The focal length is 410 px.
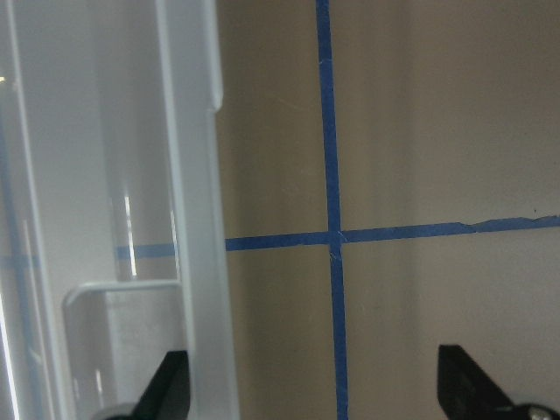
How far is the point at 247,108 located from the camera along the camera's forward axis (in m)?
0.309

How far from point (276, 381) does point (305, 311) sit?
0.064 m

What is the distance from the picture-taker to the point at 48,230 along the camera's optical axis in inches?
12.21

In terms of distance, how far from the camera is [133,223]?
1.028 feet

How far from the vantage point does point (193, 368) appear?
12.93 inches

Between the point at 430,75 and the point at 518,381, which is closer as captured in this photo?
the point at 430,75

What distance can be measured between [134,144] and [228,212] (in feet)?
0.285

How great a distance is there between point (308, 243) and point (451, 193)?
12.1 centimetres

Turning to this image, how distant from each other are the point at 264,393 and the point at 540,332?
0.779ft

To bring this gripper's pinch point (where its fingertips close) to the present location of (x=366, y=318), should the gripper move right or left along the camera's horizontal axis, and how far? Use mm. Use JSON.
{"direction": "right", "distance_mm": 57}

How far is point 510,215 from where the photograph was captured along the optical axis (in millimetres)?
329

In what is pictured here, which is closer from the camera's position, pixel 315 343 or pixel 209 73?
pixel 209 73

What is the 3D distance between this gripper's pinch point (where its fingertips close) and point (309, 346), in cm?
18.1

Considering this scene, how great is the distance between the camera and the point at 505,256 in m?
0.333

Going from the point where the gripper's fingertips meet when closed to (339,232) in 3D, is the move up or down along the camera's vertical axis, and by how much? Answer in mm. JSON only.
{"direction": "up", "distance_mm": 40}

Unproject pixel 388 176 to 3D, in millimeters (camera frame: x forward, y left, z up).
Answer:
(321, -84, 27)

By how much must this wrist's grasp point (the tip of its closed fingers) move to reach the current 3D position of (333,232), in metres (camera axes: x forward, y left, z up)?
(0.163, -0.030, 0.040)

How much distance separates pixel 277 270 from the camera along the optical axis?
1.064ft

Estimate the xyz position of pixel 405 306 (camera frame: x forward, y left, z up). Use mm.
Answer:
(334, -101, -79)

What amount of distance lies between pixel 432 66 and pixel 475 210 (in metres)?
0.119

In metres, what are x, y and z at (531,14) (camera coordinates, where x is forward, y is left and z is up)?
(0.312, -0.193, 0.151)

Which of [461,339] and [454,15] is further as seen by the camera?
[461,339]

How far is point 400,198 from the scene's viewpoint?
0.323m

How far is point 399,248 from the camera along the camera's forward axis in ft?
1.075

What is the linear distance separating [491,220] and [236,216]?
0.672ft
